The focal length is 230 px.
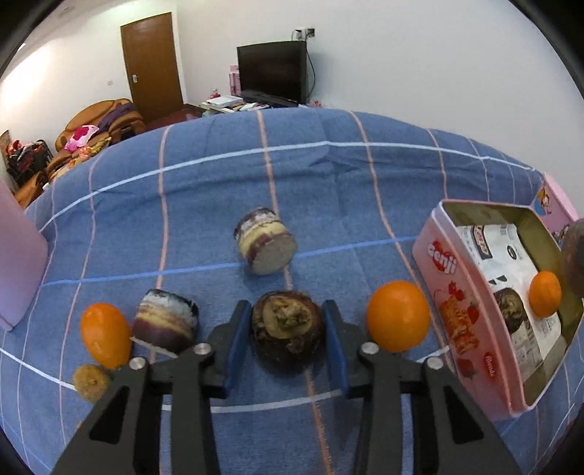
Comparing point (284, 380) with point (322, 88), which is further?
point (322, 88)

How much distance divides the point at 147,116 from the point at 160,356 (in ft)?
13.932

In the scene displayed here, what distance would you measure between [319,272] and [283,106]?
1.481m

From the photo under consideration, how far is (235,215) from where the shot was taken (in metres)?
0.165

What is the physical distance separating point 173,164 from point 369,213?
169 millimetres

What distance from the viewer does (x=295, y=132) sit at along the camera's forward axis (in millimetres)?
169

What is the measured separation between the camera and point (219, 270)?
0.146 m

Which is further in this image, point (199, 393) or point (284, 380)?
point (284, 380)

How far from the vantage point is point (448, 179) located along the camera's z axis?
0.596ft

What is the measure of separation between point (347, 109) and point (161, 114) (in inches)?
137.59

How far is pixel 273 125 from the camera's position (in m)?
0.170

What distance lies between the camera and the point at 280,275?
14.4 centimetres

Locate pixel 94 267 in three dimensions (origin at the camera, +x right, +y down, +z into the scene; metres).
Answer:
(-0.167, 0.015, 0.142)

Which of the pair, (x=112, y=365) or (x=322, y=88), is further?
(x=322, y=88)

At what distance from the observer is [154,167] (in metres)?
0.159

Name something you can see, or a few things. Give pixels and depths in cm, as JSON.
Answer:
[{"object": "pink tin", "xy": [449, 292], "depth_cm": 11.0}, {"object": "dark mangosteen", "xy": [288, 330], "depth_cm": 9.9}, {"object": "blue checked bed cover", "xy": [329, 175], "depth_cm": 17.0}]

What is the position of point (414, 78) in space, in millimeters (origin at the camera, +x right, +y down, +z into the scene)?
(613, -816, 688)

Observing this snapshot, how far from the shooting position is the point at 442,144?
0.179 meters
